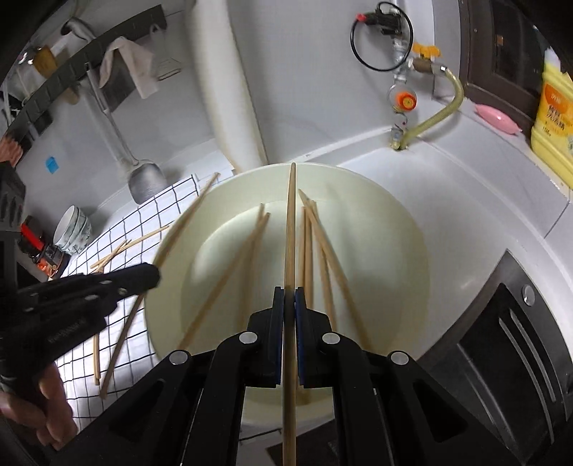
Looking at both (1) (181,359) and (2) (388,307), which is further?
(2) (388,307)

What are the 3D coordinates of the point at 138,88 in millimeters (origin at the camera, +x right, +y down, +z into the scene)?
(-289, -303, 271)

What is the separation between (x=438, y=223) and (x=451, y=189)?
104 mm

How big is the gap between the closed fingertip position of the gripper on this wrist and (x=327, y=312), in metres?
0.100

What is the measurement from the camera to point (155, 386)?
0.167 ft

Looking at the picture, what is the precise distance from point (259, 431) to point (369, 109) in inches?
20.70

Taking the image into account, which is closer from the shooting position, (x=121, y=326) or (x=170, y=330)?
(x=170, y=330)

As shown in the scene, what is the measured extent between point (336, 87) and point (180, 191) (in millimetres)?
353

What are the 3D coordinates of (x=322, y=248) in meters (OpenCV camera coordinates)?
(0.042, 0.005, 0.259)

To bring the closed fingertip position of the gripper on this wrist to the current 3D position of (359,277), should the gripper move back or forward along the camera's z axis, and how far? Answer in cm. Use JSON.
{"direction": "forward", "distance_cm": 10.3}

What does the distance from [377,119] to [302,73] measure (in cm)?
20.5

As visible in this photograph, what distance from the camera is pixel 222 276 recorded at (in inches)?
10.42

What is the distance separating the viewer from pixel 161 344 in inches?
6.68

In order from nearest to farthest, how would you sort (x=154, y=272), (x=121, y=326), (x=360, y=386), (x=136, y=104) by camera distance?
(x=360, y=386) < (x=154, y=272) < (x=121, y=326) < (x=136, y=104)

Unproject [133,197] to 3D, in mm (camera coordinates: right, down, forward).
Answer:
(-352, -108, 407)

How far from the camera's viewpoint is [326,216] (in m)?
0.287

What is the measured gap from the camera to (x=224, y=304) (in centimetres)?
24.2

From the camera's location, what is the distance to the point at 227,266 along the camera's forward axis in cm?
27.1

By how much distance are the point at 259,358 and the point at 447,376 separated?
23.8 cm

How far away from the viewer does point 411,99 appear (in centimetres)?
26.7

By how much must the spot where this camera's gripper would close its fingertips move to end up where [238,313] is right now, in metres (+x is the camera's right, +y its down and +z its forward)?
(-0.055, 0.040, 0.103)

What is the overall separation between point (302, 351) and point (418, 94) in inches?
18.41

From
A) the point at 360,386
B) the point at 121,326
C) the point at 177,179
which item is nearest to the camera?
the point at 360,386

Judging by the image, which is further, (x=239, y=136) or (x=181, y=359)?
(x=239, y=136)

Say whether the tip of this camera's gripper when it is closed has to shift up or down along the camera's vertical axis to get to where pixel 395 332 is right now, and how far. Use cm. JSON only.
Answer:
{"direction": "down", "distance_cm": 5.0}

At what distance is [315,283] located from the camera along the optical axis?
238 millimetres

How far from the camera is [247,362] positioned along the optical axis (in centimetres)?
7.0
